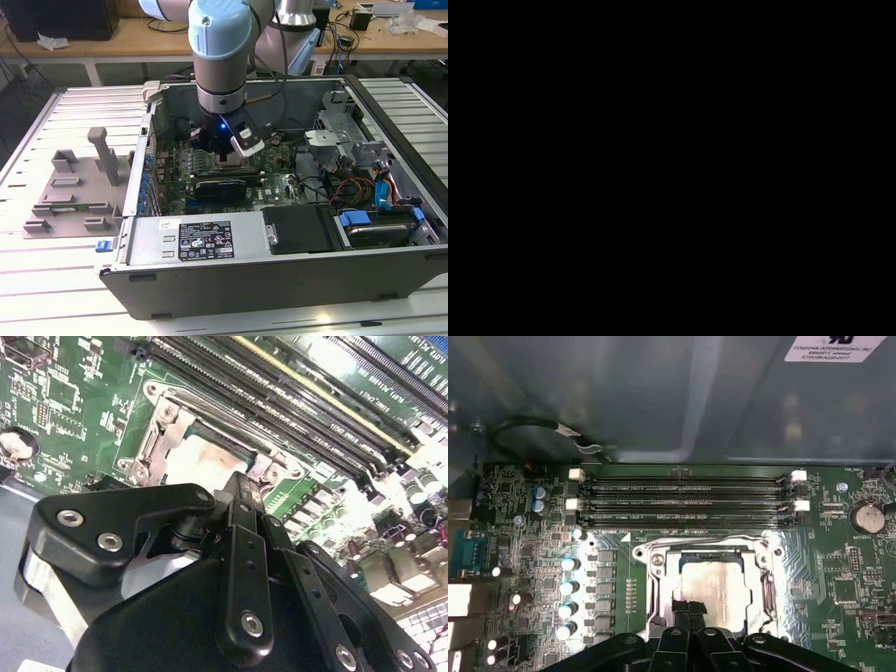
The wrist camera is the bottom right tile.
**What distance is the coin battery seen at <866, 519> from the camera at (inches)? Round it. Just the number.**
8

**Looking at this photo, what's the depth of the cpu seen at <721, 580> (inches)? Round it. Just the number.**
7

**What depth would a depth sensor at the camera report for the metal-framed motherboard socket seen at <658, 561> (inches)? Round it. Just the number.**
7

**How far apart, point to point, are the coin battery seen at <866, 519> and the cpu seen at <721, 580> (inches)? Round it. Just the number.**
4

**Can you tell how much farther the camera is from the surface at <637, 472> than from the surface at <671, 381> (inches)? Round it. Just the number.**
3

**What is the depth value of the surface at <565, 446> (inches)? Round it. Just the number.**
7

